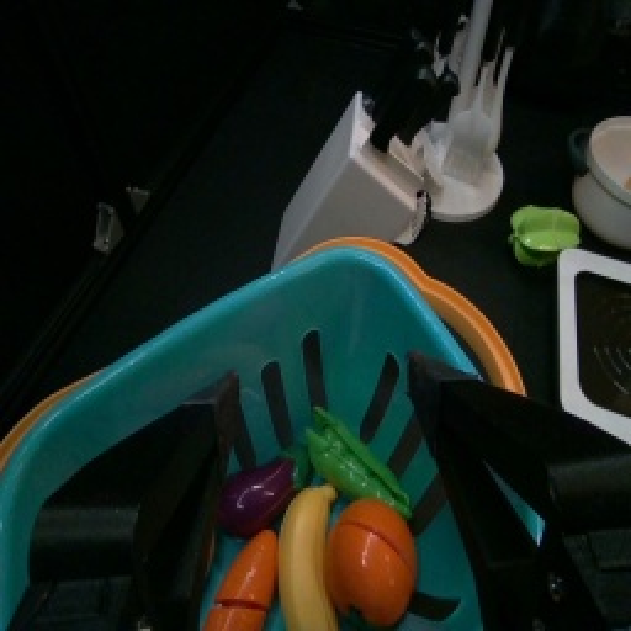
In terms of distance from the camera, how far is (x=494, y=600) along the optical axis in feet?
0.325

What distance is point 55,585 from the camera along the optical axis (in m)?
0.068

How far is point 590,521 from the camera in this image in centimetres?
7.2

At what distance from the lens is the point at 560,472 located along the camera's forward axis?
7.3 centimetres

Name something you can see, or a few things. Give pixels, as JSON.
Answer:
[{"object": "teal basket", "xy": [321, 346]}]

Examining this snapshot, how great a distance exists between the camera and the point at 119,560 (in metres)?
0.068

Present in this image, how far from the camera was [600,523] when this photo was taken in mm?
72

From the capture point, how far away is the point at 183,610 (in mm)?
97

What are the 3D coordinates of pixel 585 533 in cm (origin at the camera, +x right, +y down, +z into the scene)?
(5.1, 3.0, 7.2)

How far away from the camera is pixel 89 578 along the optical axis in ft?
0.225
